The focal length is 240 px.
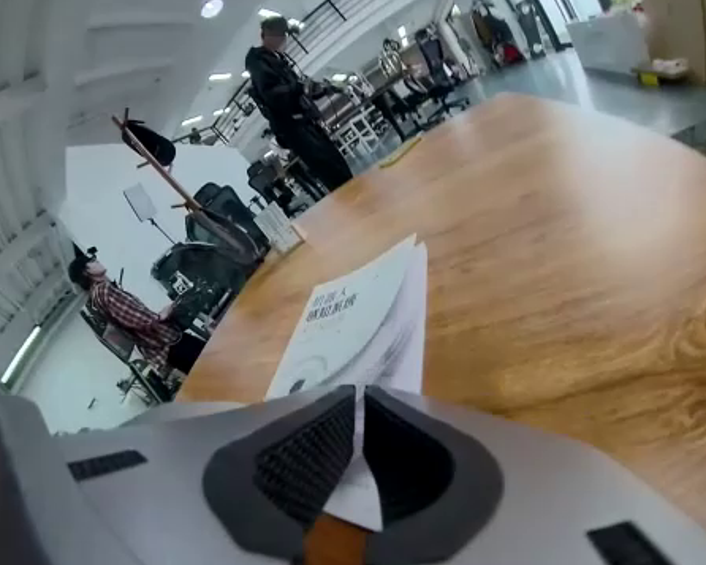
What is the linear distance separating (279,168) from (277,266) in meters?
3.200

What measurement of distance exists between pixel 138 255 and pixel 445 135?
11.587 ft

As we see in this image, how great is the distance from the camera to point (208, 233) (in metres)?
0.903

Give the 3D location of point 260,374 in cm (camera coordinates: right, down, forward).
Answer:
(-13.2, 13.1, 32.1)

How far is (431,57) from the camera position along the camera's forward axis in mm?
2010

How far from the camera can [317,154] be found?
1566 millimetres

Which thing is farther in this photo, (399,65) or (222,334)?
(399,65)

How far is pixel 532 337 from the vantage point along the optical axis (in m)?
0.134

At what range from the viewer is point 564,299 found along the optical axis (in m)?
0.132

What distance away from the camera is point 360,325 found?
258 millimetres

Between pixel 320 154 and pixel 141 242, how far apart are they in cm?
273.1

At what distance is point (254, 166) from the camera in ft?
10.639

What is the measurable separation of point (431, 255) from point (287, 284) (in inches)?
13.20

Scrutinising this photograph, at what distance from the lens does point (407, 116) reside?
2.481 meters

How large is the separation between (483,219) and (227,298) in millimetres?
3339

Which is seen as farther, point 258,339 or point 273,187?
point 273,187

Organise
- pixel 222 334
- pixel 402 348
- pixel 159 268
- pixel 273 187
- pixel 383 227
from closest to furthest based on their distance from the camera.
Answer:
pixel 402 348 < pixel 383 227 < pixel 222 334 < pixel 159 268 < pixel 273 187

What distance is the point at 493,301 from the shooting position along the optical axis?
0.173 m

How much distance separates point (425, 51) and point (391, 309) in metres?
3.238

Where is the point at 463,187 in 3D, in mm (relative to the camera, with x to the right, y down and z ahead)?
(163, -140, 319)

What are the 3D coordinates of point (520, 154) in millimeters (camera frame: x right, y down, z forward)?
(245, -187, 280)

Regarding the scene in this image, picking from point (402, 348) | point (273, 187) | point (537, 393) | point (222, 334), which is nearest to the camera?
point (537, 393)

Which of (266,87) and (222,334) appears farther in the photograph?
(266,87)
